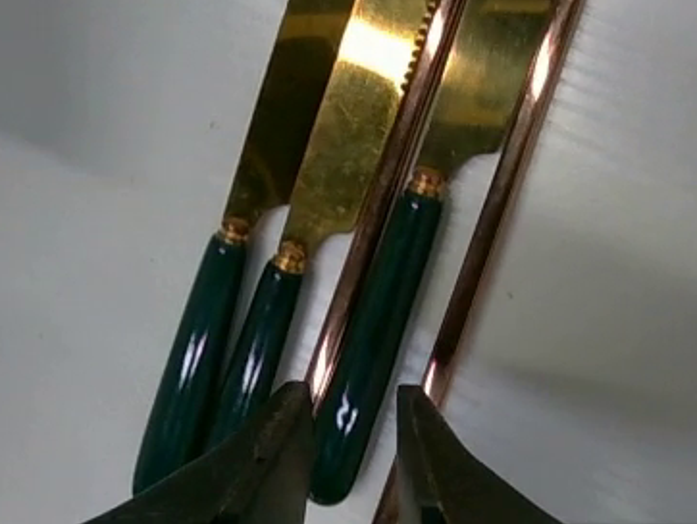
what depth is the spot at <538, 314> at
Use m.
0.163 m.
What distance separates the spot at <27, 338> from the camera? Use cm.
The camera is 21.4 cm from the spot at <27, 338>.
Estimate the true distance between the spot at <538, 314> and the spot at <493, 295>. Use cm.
My estimate is 1.0 cm.
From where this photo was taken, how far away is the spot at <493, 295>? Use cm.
I'd say 16.5 cm.
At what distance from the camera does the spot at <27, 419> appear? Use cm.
Roughly 22.1 cm.
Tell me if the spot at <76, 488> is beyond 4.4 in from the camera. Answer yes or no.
Yes
